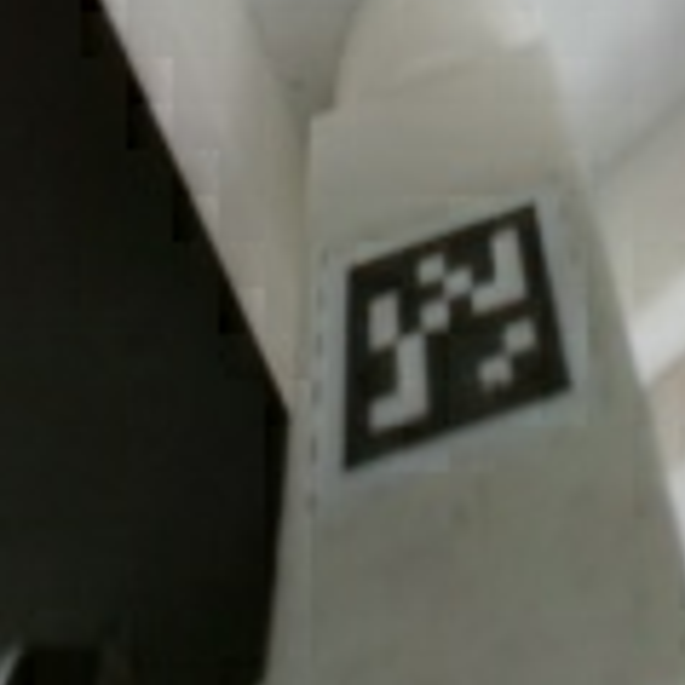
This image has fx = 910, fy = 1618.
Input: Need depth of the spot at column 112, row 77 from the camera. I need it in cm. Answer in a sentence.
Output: I'd say 14.3 cm.
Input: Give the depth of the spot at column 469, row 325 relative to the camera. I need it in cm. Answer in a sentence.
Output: I'd say 9.2 cm.
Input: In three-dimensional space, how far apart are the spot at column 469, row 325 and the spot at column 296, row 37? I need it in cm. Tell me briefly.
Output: Roughly 5.8 cm in a straight line.
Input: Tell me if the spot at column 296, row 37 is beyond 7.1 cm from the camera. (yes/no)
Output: yes
